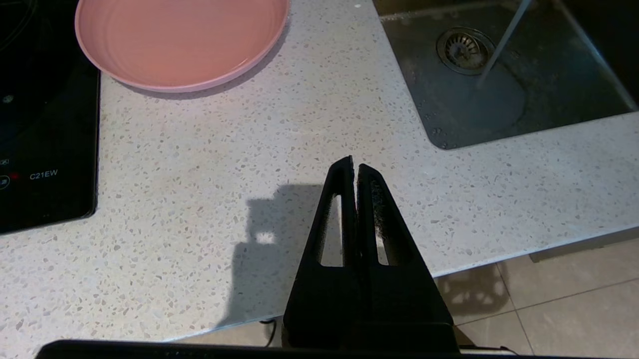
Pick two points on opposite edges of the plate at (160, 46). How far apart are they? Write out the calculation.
Actual size ≈ 17.8 cm
Edge pixels: (80, 46), (272, 46)
Apparent size = 272 - 80 = 192 px
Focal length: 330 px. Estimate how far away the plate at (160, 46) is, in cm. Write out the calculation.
Depth = focal length × actual size / apparent size = 330 × 17.8 / 192 = 30.6 cm
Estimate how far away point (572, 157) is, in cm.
30.2
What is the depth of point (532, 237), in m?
0.272
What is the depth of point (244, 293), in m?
0.251
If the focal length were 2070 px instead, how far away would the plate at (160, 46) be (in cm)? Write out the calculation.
Depth = focal length × actual size / apparent size = 2070 × 17.8 / 192 = 191.9 cm
